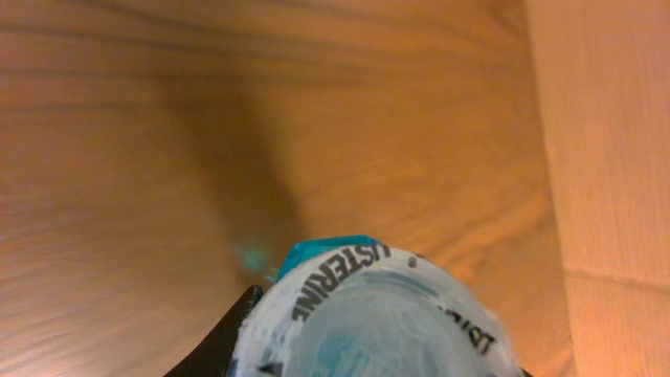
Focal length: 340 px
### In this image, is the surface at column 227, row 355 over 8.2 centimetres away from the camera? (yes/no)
no

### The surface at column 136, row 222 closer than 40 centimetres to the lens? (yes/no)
yes

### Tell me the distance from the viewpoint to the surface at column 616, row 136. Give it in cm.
35.7

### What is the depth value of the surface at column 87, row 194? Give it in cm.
17.3

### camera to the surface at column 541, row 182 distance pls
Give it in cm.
42.2

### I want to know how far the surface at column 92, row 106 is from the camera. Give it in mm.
175

